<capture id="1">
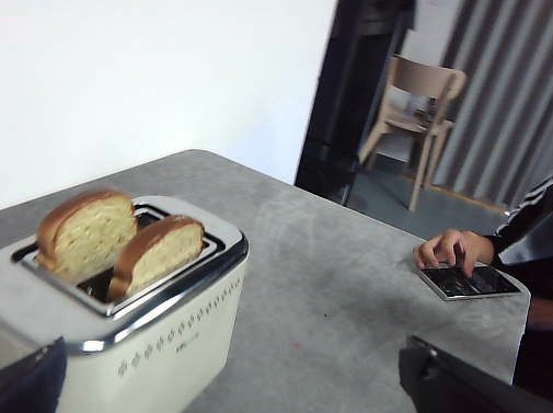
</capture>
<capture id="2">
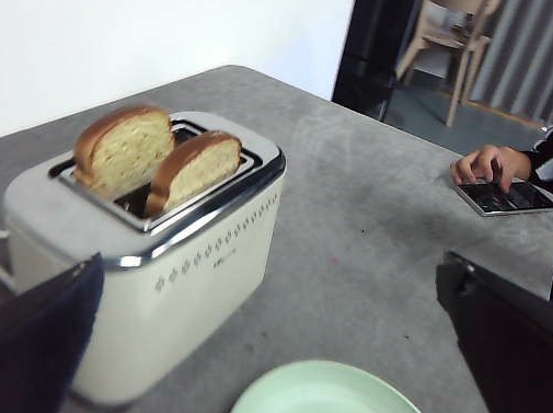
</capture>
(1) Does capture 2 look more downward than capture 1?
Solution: Yes.
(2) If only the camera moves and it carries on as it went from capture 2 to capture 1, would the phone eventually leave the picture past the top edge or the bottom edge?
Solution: The bottom edge.
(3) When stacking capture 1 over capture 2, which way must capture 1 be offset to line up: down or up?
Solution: Up.
